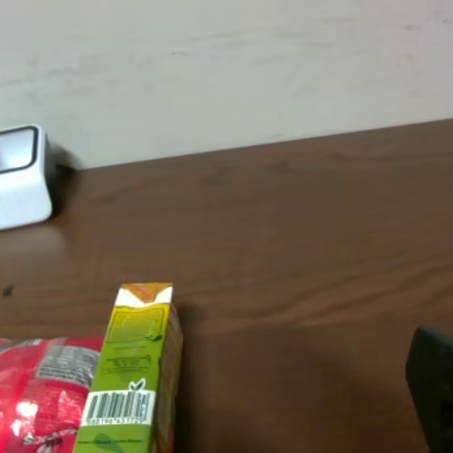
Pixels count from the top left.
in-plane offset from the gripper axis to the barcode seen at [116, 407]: 4cm to the left and 11cm down.
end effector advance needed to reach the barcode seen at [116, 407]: 8cm.
